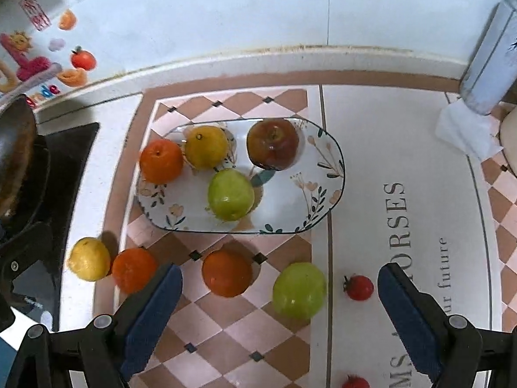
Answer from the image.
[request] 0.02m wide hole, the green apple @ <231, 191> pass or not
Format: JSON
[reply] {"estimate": false}
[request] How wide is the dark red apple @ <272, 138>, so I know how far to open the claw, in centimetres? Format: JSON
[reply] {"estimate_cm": 6.0}
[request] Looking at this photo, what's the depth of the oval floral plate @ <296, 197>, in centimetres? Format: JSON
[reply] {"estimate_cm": 33.3}
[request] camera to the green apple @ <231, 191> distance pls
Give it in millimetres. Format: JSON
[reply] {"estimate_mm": 292}
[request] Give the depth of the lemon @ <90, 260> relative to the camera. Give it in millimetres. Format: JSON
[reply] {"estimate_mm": 284}
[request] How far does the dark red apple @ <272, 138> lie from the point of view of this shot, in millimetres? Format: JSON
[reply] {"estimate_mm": 305}
